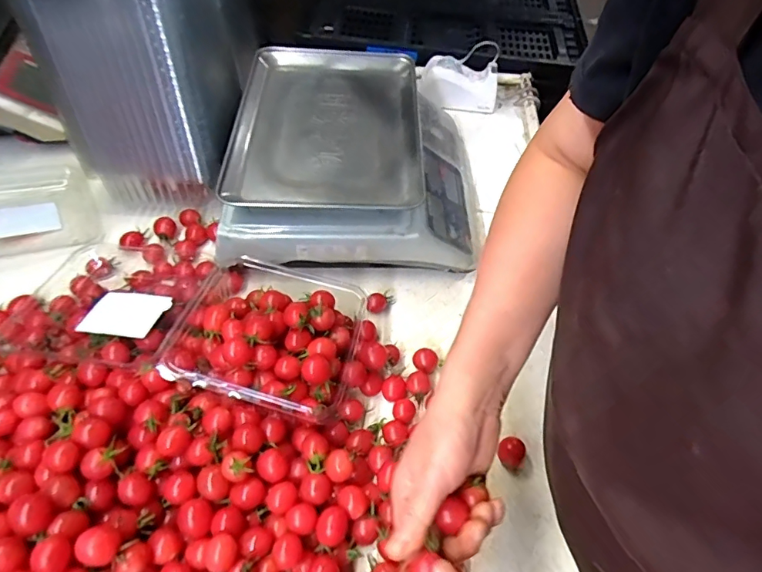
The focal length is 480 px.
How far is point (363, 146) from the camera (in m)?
0.626
